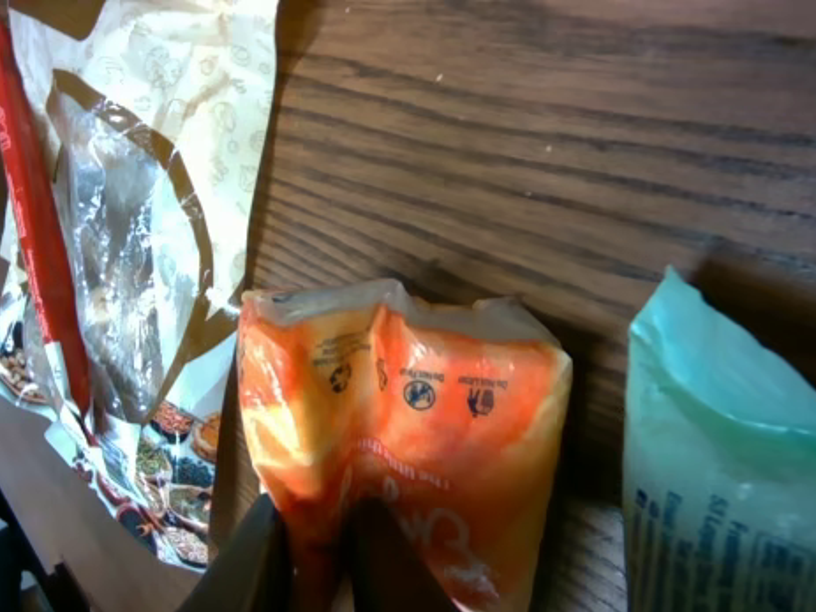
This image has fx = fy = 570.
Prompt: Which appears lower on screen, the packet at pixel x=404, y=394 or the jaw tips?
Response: the jaw tips

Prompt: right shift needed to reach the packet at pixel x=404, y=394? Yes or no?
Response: yes

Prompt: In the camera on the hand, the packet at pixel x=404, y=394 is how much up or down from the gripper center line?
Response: 0.024 metres up

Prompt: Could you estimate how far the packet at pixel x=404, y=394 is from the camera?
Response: approximately 0.087 metres

